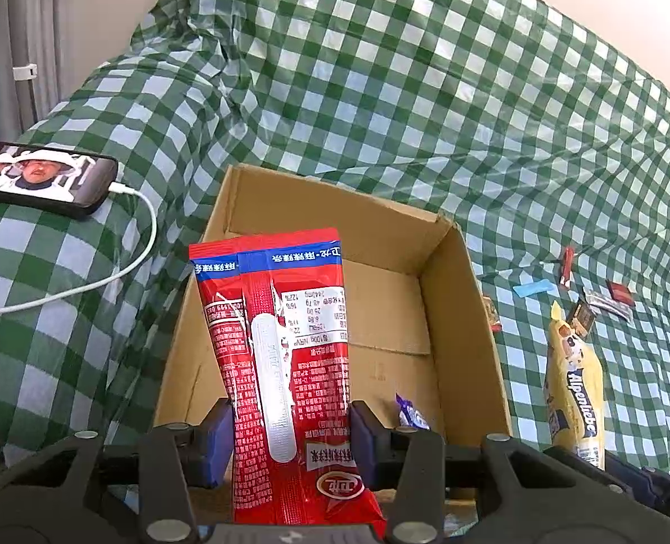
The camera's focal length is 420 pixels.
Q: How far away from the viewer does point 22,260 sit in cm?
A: 24.5 centimetres
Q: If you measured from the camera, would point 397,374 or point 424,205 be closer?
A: Point 397,374
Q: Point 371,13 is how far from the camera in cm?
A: 58.6 centimetres
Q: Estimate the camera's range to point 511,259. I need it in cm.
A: 67.3 centimetres
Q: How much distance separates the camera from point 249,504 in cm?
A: 13.1 centimetres
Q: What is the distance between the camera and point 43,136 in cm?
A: 33.1 centimetres
